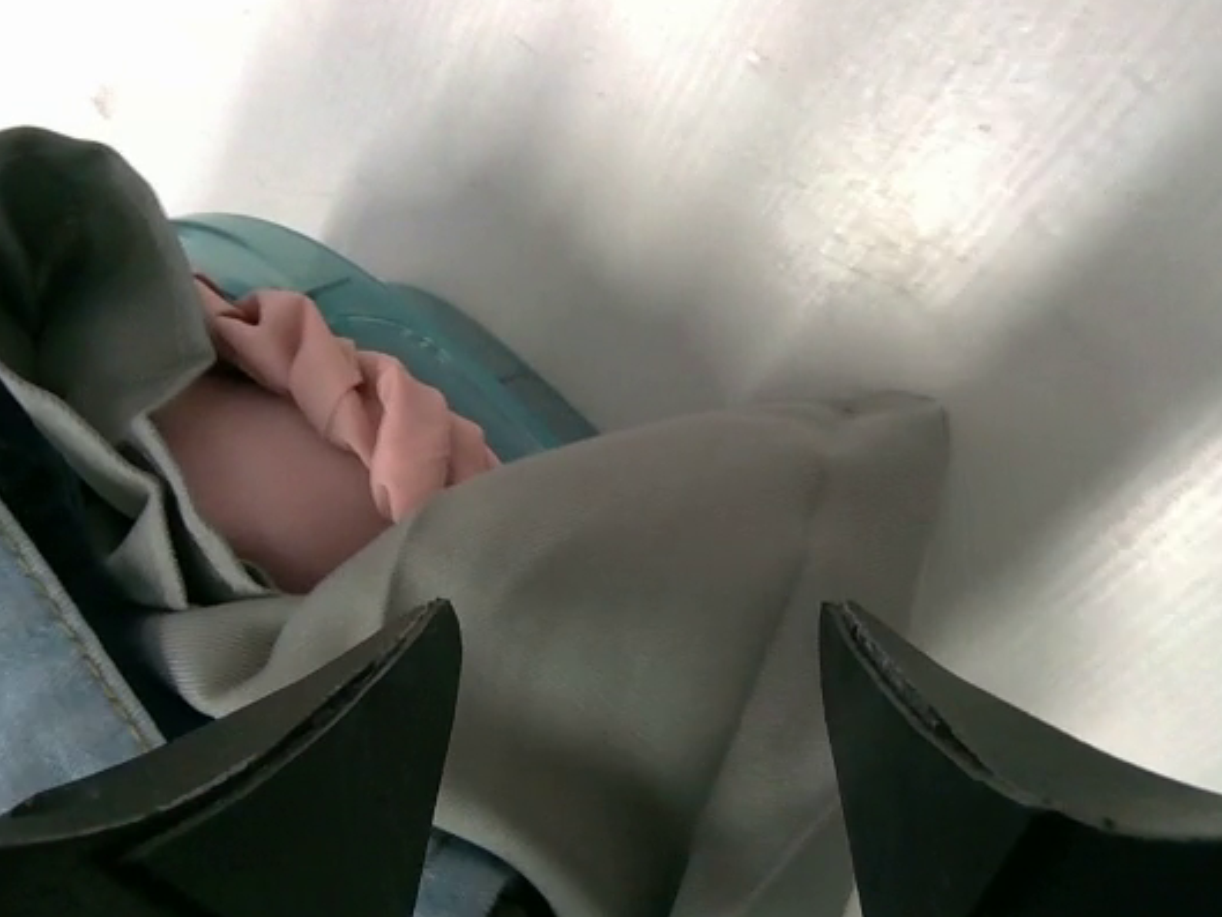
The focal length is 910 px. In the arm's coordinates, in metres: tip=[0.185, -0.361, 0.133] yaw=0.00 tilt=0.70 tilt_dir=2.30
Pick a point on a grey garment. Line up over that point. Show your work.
Grey garment: pixel (638, 578)
Where the gripper would land: (729, 548)
Gap right in the picture ≈ -0.012 m
Gap up in the picture ≈ -0.004 m
Picture right, in the arm's axes = (cos(yaw), sin(yaw)) = (cos(0.00), sin(0.00)) = (1.000, 0.000)
Picture up, in the arm's axes = (-sin(yaw), cos(yaw)) = (0.000, 1.000)
Move = gap right * picture right + gap up * picture up = -0.012 * (1.000, 0.000) + (-0.004) * (0.000, 1.000) = (-0.012, -0.004) m
Goal = tip + move = (0.185, -0.361) + (-0.012, -0.004) = (0.173, -0.365) m
Distance to move = sqrt((-0.012)^2 + (-0.004)^2) = 0.013 m
Lined up to begin with (within 0.02 m)? 0.013 < 0.02, so yes
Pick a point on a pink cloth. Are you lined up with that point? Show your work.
Pink cloth: pixel (303, 458)
Where the gripper would land: (729, 548)
Gap right in the picture ≈ -0.081 m
Gap up in the picture ≈ 0.013 m
Picture right, in the arm's axes = (cos(yaw), sin(yaw)) = (cos(0.00), sin(0.00)) = (1.000, 0.000)
Picture up, in the arm's axes = (-sin(yaw), cos(yaw)) = (0.000, 1.000)
Move = gap right * picture right + gap up * picture up = -0.081 * (1.000, 0.000) + 0.013 * (0.000, 1.000) = (-0.081, 0.013) m
Goal = tip + move = (0.185, -0.361) + (-0.081, 0.013) = (0.104, -0.348) m
Distance to move = sqrt((-0.081)^2 + 0.013^2) = 0.082 m
Lined up (within 0.02 m)? 0.082 >= 0.02, so no
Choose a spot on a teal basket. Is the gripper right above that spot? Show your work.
Teal basket: pixel (248, 255)
Where the gripper would land: (729, 548)
Gap right in the picture ≈ -0.127 m
Gap up in the picture ≈ 0.048 m
Picture right, in the arm's axes = (cos(yaw), sin(yaw)) = (cos(0.00), sin(0.00)) = (1.000, 0.000)
Picture up, in the arm's axes = (-sin(yaw), cos(yaw)) = (0.000, 1.000)
Move = gap right * picture right + gap up * picture up = -0.127 * (1.000, 0.000) + 0.048 * (0.000, 1.000) = (-0.127, 0.048) m
Goal = tip + move = (0.185, -0.361) + (-0.127, 0.048) = (0.058, -0.313) m
Distance to move = sqrt((-0.127)^2 + 0.048^2) = 0.136 m
Lined up (within 0.02 m)? 0.136 >= 0.02, so no
